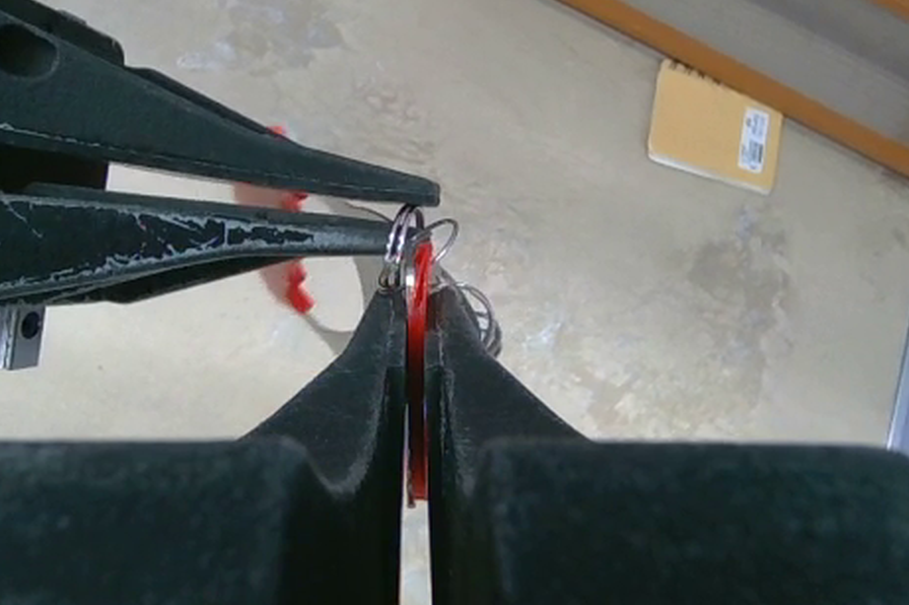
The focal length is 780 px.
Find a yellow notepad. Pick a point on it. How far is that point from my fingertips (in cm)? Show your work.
Where the fingertips would meet: pixel (415, 305), depth ~ 15.0 cm
Yellow notepad: pixel (712, 133), depth ~ 59.1 cm
Forward = object depth - fingertip depth = 59.1 - 15.0 = 44.1 cm
Right of the fingertips ~ 22.4 cm
Down from the fingertips ~ -8.5 cm
Total distance = sqrt(forward**2 + right**2 + down**2) = sqrt(44.1**2 + 22.4**2 + (-8.5)**2) = 50.2 cm
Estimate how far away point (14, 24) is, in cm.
11.6
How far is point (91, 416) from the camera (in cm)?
46.2
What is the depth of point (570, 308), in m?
0.54
